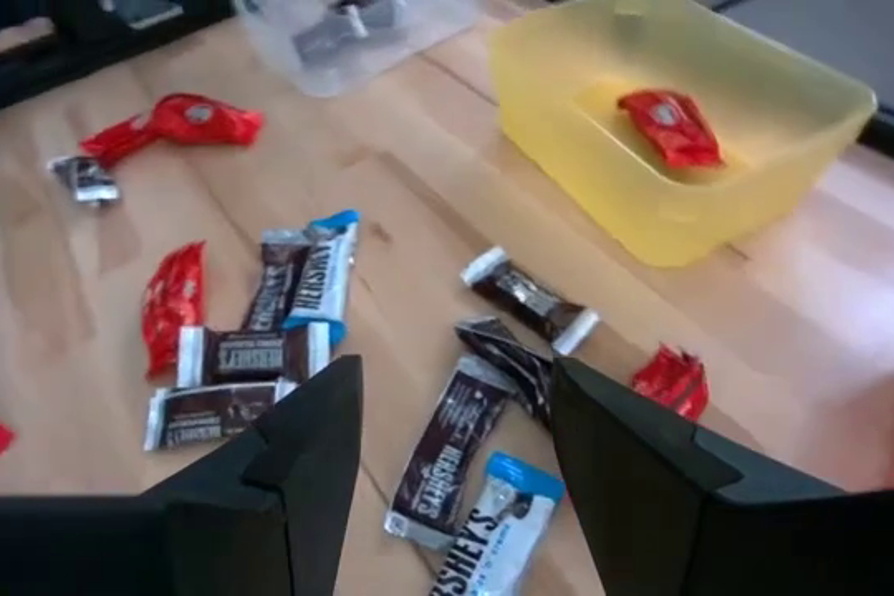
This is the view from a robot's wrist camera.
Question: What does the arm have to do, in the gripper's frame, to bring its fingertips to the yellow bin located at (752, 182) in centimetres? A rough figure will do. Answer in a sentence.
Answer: To touch the yellow bin located at (752, 182), the robot must shift its gripper 14 cm right, 2 cm up and 16 cm forward.

